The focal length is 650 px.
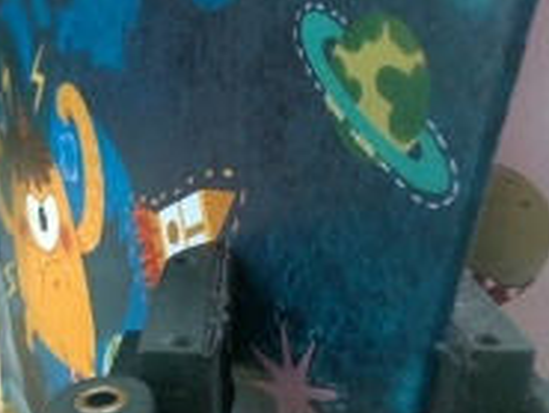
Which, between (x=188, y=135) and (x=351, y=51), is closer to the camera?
(x=351, y=51)

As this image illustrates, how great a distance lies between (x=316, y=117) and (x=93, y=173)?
0.097 m

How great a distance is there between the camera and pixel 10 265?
0.764 ft

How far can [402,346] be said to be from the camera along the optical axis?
7.7cm

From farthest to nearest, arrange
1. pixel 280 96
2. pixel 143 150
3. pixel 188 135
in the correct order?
pixel 143 150 > pixel 188 135 > pixel 280 96

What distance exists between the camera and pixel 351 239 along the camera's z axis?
8.0 centimetres

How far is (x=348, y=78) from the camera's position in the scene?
7.7 centimetres

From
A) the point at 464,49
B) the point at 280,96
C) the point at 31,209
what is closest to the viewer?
the point at 464,49

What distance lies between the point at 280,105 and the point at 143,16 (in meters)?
0.044

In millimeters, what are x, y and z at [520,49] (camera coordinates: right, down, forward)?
(23, -15, 63)

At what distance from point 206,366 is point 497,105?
0.041 meters

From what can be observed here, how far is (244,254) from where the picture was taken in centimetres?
9.7

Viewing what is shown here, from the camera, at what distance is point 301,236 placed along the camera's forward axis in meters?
0.087

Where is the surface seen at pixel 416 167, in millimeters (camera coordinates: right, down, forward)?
(15, -4, 72)

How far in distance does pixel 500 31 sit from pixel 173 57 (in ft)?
0.197

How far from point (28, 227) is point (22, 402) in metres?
0.095

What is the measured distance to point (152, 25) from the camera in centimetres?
11.4

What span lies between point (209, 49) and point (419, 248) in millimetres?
45

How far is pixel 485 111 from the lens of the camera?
0.213 feet

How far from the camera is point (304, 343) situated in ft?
0.294

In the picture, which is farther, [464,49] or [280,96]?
[280,96]

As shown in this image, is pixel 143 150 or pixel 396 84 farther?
pixel 143 150

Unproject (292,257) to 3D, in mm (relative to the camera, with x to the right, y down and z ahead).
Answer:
(2, 7, 89)
